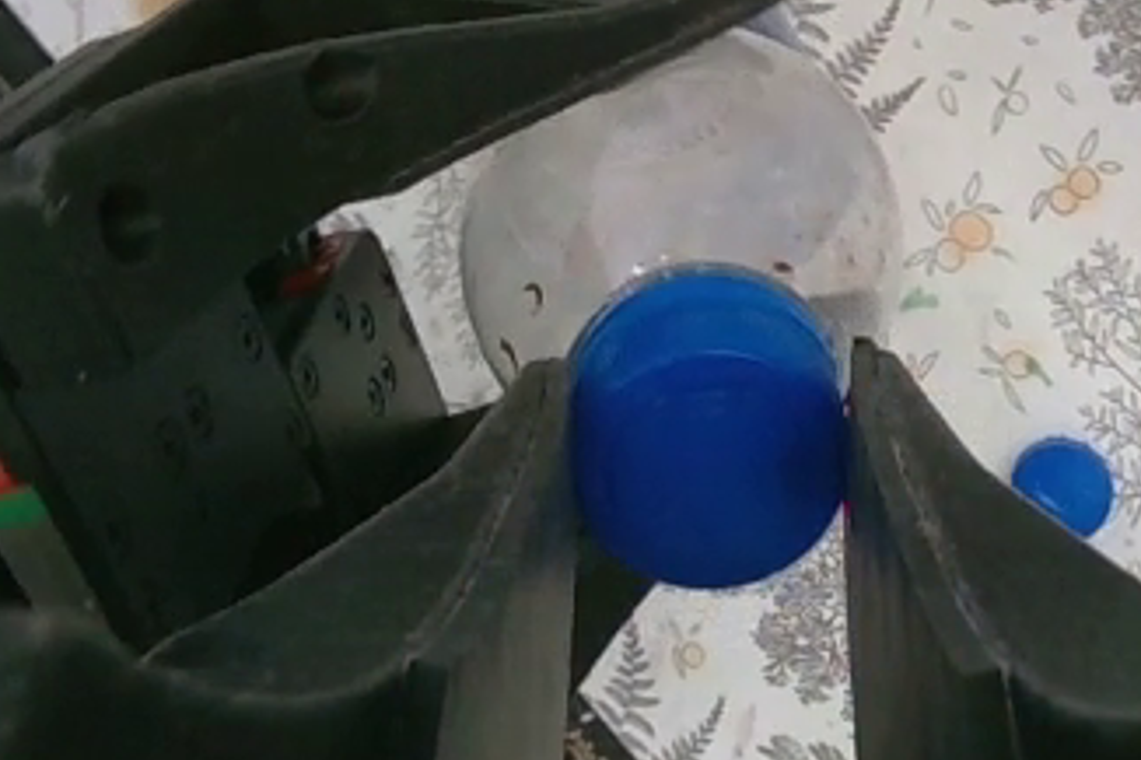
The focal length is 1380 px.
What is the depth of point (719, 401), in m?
0.14
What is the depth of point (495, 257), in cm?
19.6
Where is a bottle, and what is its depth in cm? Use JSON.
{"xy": [687, 236], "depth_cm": 19.0}
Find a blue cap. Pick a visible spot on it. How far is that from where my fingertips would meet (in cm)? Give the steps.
Where the fingertips would meet: at (719, 385), depth ≈ 14.9 cm
Blue cap: at (705, 411), depth ≈ 14.0 cm
Forward = object depth - fingertip depth = 14.0 - 14.9 = -0.9 cm
Right of the fingertips ≈ -0.1 cm
Down from the fingertips ≈ 0.2 cm
Straight-line distance = √(forward² + right² + down²) = √((-0.9)² + (-0.1)² + 0.2²) = 0.9 cm
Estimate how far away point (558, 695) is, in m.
0.10
